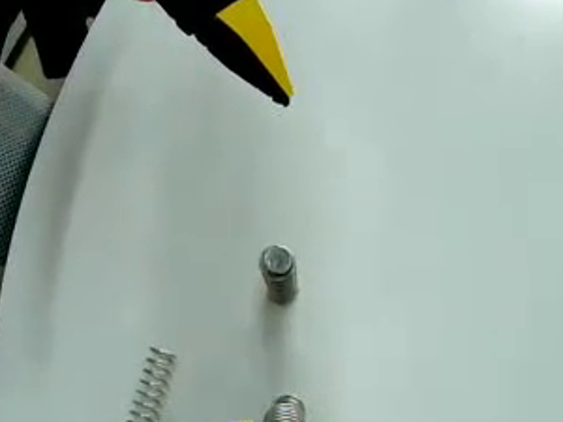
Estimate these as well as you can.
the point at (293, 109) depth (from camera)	26.8 cm
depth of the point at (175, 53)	29.8 cm
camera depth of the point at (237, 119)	26.6 cm
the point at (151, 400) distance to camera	19.3 cm
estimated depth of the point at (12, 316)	21.4 cm
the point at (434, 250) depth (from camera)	22.3 cm
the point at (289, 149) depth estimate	25.4 cm
